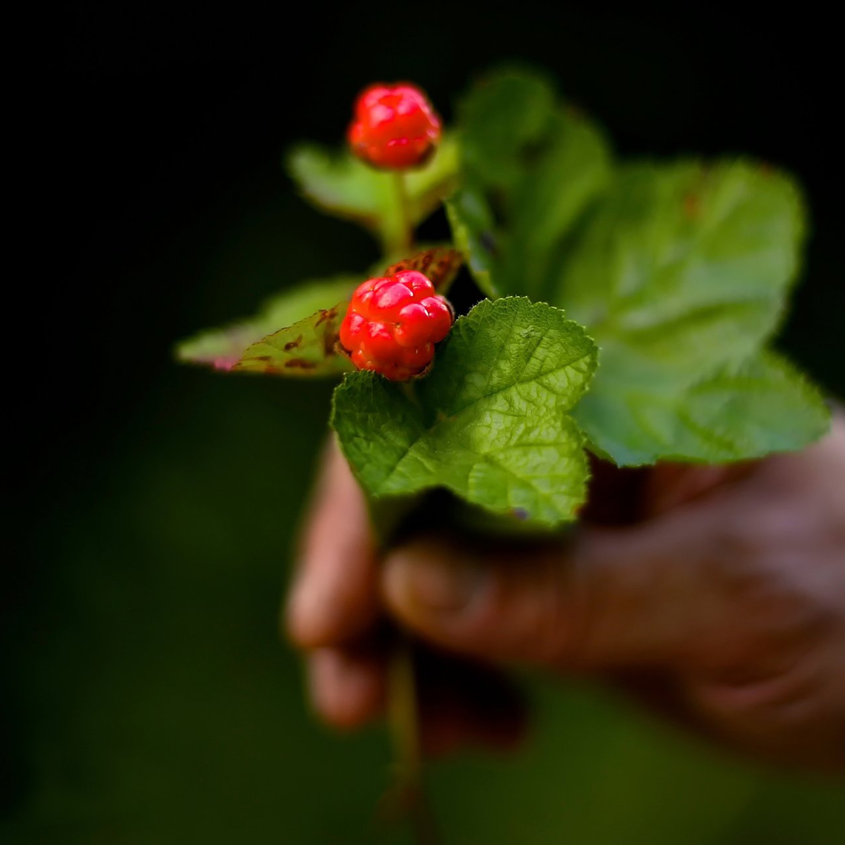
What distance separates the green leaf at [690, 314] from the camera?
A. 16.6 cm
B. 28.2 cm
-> B
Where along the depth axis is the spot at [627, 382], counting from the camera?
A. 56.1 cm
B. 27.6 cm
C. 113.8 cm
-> B
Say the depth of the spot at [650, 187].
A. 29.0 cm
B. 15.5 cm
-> A
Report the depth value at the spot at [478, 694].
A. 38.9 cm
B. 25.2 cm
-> A
